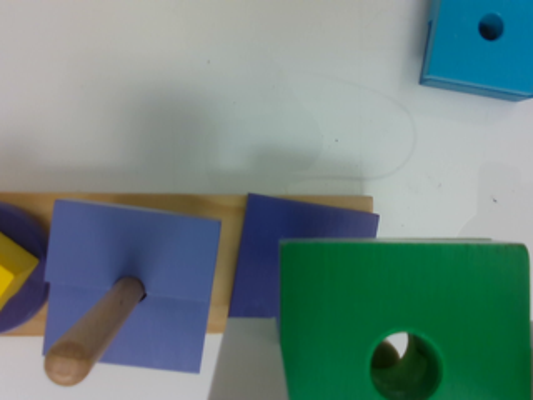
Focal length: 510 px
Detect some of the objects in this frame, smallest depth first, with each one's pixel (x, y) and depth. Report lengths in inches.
- purple square block: [92, 245], 9.4 in
- blue block: [160, 332], 9.8 in
- yellow block: [17, 264], 10.5 in
- purple round block: [15, 224], 11.2 in
- purple square block: [268, 220], 11.8 in
- wooden peg board: [229, 209], 12.4 in
- blue block: [477, 47], 12.4 in

